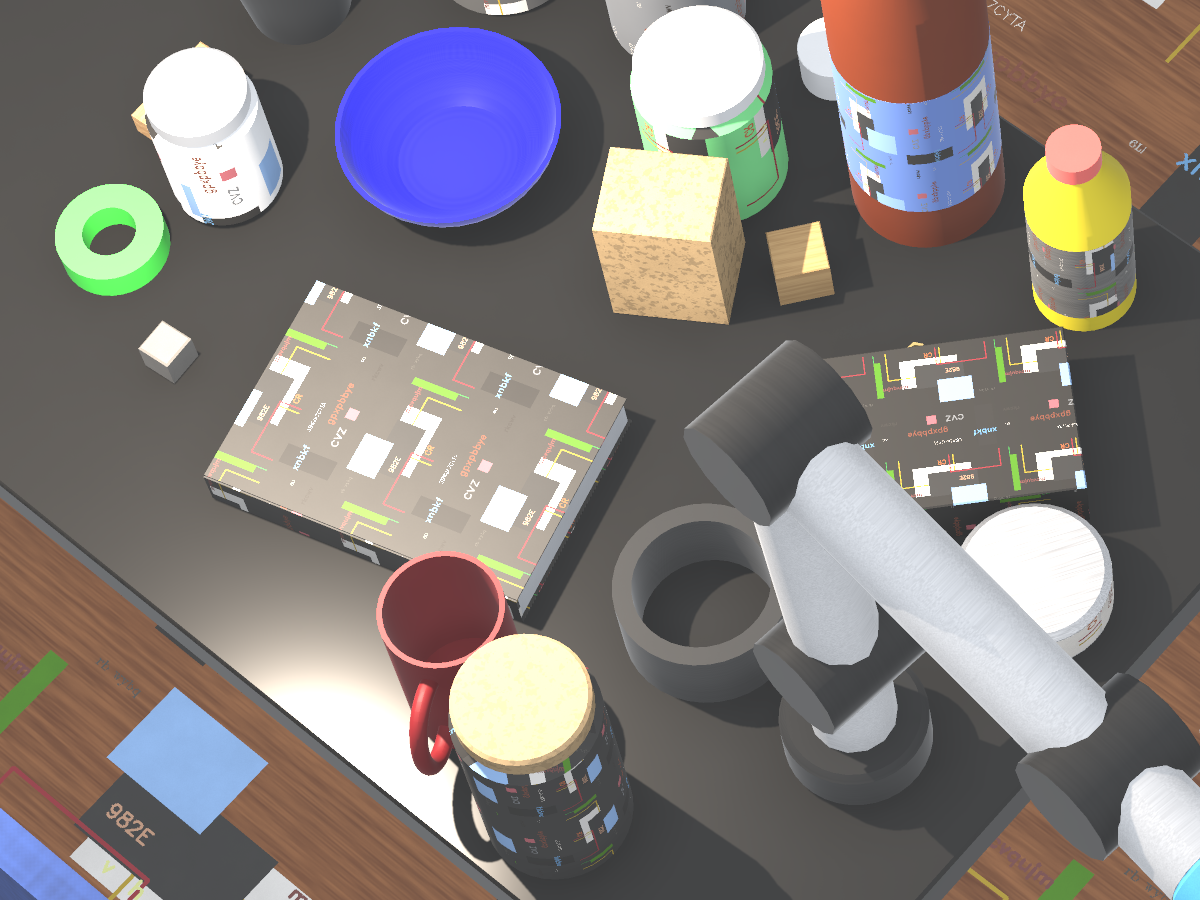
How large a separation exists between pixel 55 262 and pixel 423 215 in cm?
22.0

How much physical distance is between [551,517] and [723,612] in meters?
0.11

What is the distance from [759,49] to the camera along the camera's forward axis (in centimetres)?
261.4

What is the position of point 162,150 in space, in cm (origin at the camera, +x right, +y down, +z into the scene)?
(-24.9, -17.0, 268.4)

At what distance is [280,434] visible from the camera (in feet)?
8.69

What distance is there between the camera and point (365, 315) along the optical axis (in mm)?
2676

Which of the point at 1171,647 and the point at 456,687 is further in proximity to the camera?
the point at 1171,647

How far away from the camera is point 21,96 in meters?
2.81

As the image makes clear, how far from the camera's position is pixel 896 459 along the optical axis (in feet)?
8.44

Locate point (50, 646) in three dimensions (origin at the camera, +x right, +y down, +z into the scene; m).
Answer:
(-0.403, 0.144, 3.455)

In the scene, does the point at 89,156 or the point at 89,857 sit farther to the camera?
the point at 89,857

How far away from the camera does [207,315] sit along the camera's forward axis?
8.926ft

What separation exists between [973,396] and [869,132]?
15.6 centimetres

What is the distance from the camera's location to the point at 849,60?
252.8 cm

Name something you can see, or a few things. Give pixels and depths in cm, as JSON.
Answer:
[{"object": "book", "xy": [417, 444], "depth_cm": 263.3}, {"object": "block", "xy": [168, 352], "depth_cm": 268.7}]

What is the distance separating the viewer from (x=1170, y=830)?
2.21m

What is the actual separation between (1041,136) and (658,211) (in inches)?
39.18
